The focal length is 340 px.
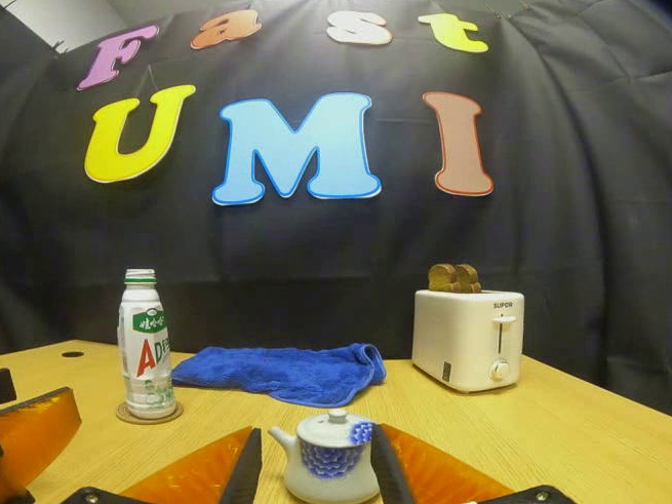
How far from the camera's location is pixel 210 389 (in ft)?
1.434

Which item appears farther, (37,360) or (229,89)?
(229,89)

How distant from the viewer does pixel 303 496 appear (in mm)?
170

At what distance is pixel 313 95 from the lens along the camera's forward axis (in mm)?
753

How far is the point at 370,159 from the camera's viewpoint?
0.731 m

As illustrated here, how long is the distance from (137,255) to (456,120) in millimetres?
891

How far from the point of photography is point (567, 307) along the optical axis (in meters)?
0.609

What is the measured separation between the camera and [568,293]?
2.013 ft

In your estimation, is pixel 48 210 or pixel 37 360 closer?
pixel 37 360

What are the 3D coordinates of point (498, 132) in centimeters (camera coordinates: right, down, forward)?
(45.7, -39.0, 78.6)

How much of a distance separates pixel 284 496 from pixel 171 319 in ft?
1.911

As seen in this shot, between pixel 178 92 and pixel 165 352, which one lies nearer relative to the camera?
pixel 165 352

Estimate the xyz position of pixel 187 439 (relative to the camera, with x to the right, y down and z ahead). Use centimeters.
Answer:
(-15.4, 22.0, 26.2)

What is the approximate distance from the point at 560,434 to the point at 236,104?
947mm

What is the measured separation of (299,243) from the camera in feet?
2.258

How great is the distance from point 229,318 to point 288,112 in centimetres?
57.3

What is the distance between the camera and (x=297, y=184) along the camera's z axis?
70.5 centimetres
